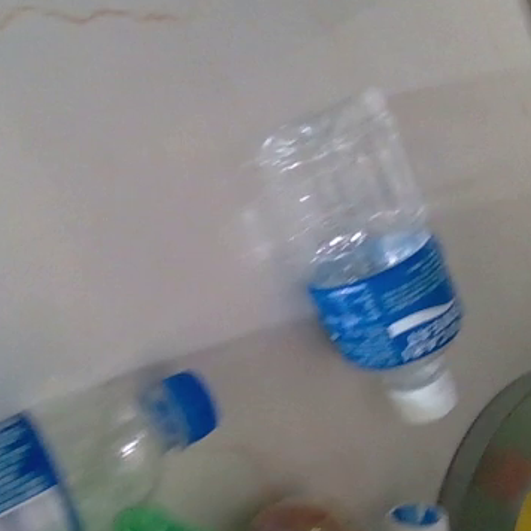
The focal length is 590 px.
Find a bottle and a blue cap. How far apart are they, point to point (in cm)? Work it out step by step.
Bottle: pixel (364, 252), depth ≈ 25.3 cm
Blue cap: pixel (188, 391), depth ≈ 24.9 cm
Gap across the image ≈ 9.6 cm
Depth gap = 25.3 - 24.9 = 0.4 cm
Total distance = √(gap across the image² + depth gap²) = √(9.6² + 0.4²) = 9.6 cm
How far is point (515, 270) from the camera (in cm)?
37.1
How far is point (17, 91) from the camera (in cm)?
24.1
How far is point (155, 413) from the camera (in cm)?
24.3
